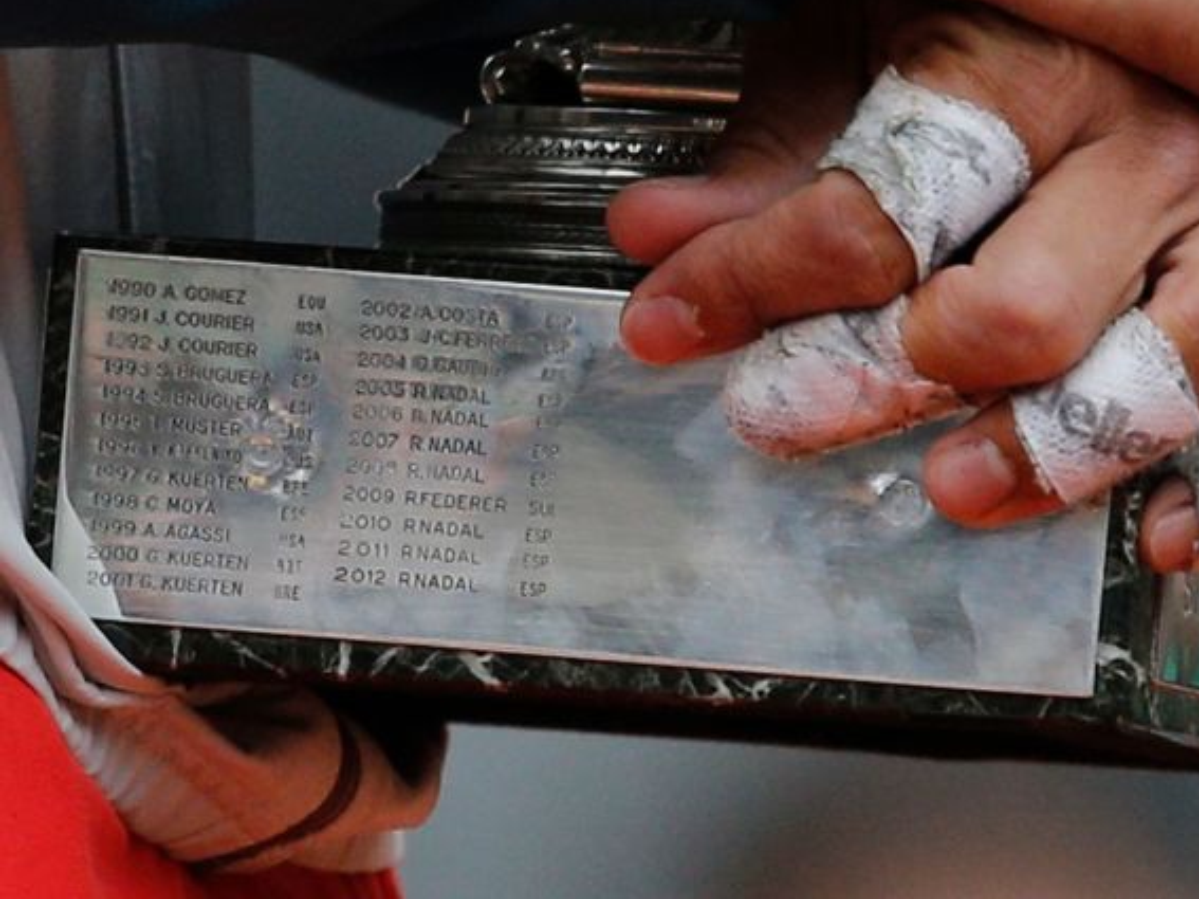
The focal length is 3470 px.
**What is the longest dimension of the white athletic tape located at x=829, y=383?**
Probably 3.7 cm.

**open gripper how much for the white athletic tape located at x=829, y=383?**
It's about 2.1 cm across.

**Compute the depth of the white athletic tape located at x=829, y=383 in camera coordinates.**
About 56.4 cm from the camera.

